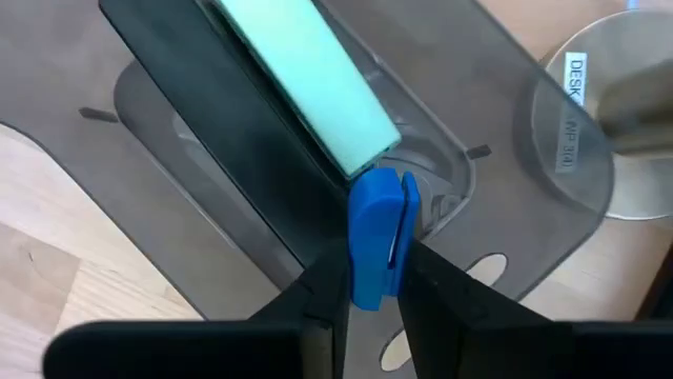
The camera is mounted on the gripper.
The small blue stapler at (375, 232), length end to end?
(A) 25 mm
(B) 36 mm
(B) 36 mm
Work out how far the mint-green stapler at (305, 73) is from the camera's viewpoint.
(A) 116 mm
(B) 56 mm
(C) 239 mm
(A) 116 mm
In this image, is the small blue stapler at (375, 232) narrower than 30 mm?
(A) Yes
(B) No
(A) Yes
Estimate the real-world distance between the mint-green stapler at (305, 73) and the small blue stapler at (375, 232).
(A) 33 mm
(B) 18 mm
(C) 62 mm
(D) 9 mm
(C) 62 mm
